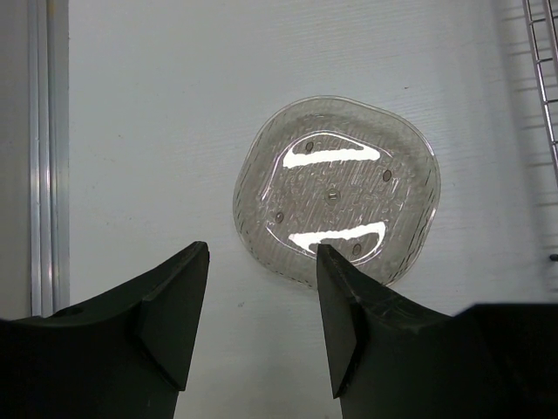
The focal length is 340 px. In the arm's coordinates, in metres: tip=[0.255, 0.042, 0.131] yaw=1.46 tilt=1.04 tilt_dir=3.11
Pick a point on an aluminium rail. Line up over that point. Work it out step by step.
Aluminium rail: pixel (44, 157)
Going straight down, the gripper lands at: (286, 257)
Error right in the image ~ -0.249 m
Error up in the image ~ 0.100 m
Image right, in the arm's axes = (cos(yaw), sin(yaw)) = (cos(1.46), sin(1.46)) = (0.111, 0.994)
Image up, in the arm's axes = (-sin(yaw), cos(yaw)) = (-0.994, 0.111)
Move = error right * image right + error up * image up = -0.249 * (0.111, 0.994) + 0.100 * (-0.994, 0.111) = (-0.127, -0.236) m
New position = tip + move = (0.255, 0.042) + (-0.127, -0.236) = (0.128, -0.194) m
Distance to move = sqrt((-0.127)**2 + (-0.236)**2) = 0.268 m
Lined up already (within 0.02 m)? 0.268 >= 0.02, so no
